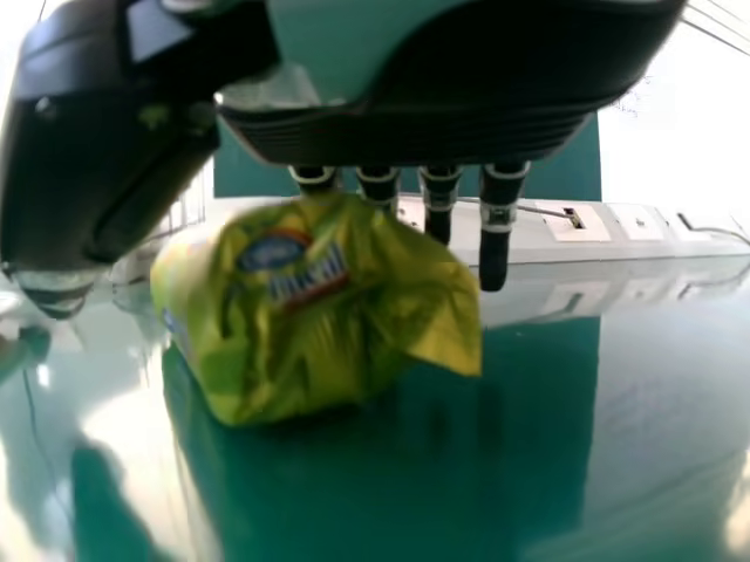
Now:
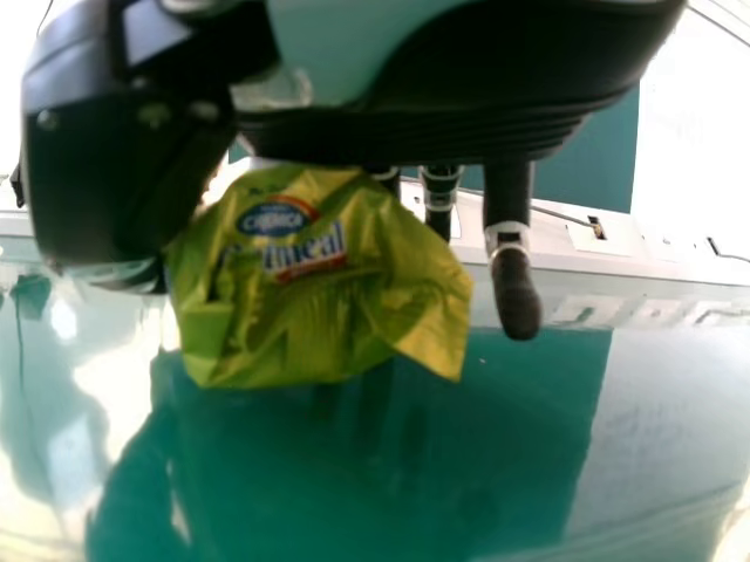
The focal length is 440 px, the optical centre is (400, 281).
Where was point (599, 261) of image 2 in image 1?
[580, 249]
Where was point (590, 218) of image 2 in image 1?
[565, 209]
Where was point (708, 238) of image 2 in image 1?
[678, 214]
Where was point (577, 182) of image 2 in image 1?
[548, 177]
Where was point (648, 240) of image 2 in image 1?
[623, 223]
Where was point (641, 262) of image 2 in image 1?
[619, 246]
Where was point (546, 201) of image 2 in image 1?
[523, 200]
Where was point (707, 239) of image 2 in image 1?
[677, 215]
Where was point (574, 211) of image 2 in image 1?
[549, 205]
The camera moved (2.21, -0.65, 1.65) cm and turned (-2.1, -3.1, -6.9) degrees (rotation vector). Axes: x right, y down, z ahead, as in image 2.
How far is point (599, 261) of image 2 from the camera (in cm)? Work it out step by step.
Same point in image 1: (580, 249)
Lens distortion: too large to triangulate
Depth: about 57.8 cm
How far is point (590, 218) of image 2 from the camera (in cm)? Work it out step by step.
Same point in image 1: (565, 209)
Lens distortion: too large to triangulate
Depth: about 61.9 cm
